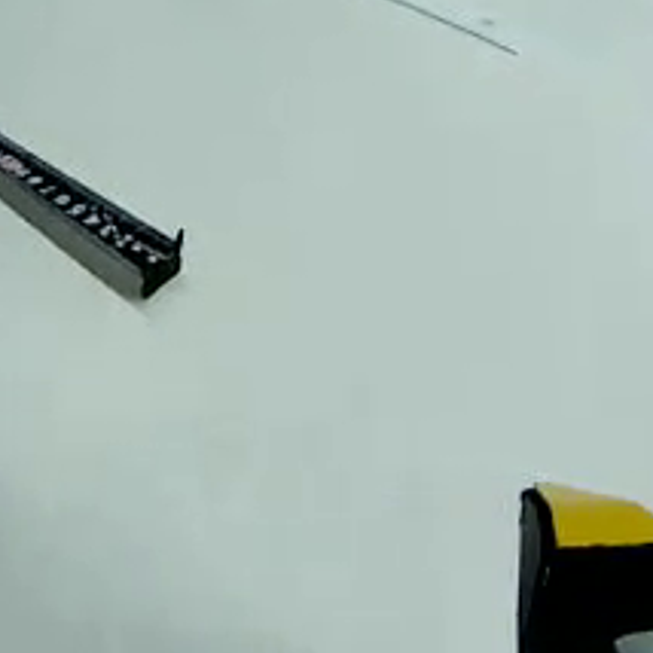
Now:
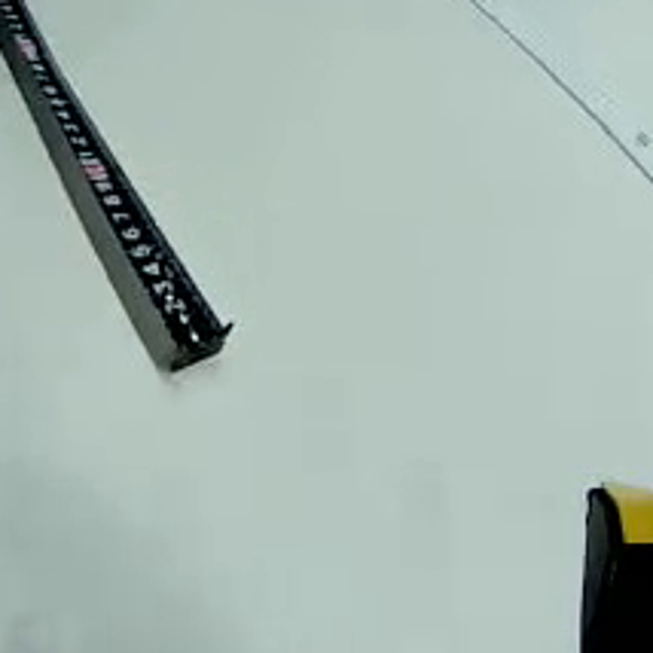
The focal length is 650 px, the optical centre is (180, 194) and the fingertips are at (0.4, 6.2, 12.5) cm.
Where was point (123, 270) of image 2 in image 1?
[63, 229]
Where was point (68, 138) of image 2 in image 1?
out of view
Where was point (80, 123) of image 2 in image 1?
out of view
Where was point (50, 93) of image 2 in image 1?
out of view
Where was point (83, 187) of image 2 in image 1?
[3, 179]
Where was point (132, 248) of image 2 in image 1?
[69, 210]
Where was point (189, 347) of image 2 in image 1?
[150, 270]
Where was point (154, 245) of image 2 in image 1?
[86, 201]
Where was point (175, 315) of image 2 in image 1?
[128, 247]
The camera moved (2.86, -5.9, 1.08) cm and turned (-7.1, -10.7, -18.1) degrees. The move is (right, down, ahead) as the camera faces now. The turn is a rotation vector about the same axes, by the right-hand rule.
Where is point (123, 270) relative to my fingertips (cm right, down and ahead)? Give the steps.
In image 1: (63, 229)
Lens distortion: small
Corrected for the turn = (63, 229) rotated by (7.1, 10.7, 18.1) degrees = (191, 131)
Parallax in y = 131 − 270 = -139 px
Pixels from centre = 131 − 194 = -63 px
Depth = (focal length × move down − pixels from centre × move ahead) / parallax = (650 × (-5.9) − (-63) × 1.08) / (-139) = (-3835 − (-68.04)) / (-139) = -3766.96 / (-139) = 27.1 cm
Right of the camera = (x − centre x) × depth / focal length = (123 − 180) × 27.1 / 650 = -2.4 cm
Down from the camera = (y − centre y) × depth / focal length = (270 − 194) × 27.1 / 650 = 3.2 cm
From the fingertips = (right, down, depth) − fingertips = (-2.4, 3.2, 27.1) − (0.4, 6.2, 12.5) = (-2.8, -3.0, 14.6) cm
If I closed now, would that point be between the fingertips? no
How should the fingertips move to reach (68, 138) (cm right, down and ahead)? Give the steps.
In image 1: out of view, so can't triangulate
Depth ≈ 31.1 cm
Right of the camera = (x − centre x) × depth / focal length = (68 − 180) × 31.1 / 650 = -5.4 cm
Down from the camera = (y − centre y) × depth / focal length = (138 − 194) × 31.1 / 650 = -2.7 cm
From the fingertips = (right, down, depth) − fingertips = (-5.4, -2.7, 31.1) − (0.4, 6.2, 12.5) = (-5.8, -8.9, 18.6) cm
If I closed now, would that point be between the fingertips? no
